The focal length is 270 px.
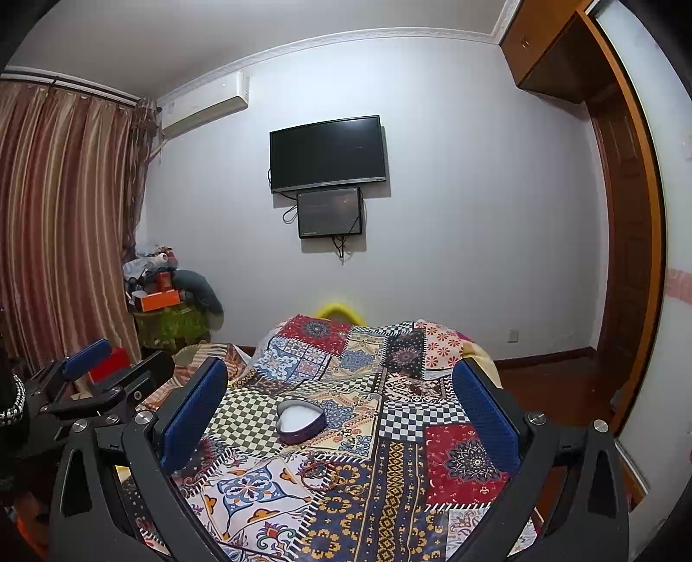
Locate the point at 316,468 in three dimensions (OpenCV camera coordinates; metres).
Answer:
(-0.031, 0.278, 0.338)

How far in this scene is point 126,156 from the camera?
5.105 ft

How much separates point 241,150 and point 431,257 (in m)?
1.509

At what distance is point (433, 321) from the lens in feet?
5.362

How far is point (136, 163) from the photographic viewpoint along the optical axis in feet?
5.448

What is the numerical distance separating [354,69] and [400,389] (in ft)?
6.347

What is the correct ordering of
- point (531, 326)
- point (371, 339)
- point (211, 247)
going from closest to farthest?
point (371, 339) → point (531, 326) → point (211, 247)

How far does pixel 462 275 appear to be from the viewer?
60.69 inches

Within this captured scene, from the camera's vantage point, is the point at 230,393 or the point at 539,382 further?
the point at 539,382

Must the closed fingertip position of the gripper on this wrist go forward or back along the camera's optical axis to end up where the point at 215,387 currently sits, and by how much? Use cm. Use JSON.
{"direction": "back", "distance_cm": 3.1}

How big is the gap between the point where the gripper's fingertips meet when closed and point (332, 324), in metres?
0.919

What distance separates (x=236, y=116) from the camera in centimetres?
163.1

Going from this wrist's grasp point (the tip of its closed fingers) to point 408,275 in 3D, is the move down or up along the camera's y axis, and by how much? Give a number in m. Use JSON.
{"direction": "up", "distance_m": 0.104}

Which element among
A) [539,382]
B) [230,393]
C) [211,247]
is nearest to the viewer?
[230,393]

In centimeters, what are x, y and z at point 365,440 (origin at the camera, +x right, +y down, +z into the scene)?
(4.9, 26.8, 40.7)

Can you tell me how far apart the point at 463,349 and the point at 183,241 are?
6.784ft

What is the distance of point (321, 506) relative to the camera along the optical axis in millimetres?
248

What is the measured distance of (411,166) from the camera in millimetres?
1480

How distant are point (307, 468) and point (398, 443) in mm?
170

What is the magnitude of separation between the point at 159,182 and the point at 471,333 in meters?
2.769

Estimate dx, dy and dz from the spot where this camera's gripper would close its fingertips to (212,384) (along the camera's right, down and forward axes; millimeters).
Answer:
(-52, 4, -33)

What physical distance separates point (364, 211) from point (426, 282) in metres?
0.581

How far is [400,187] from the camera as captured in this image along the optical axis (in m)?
1.519

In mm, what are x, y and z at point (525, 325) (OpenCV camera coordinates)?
(1311, 273, 1510)

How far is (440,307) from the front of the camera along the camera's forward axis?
1608mm

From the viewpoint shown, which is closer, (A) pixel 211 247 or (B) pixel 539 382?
(B) pixel 539 382

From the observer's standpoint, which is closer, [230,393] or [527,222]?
[230,393]
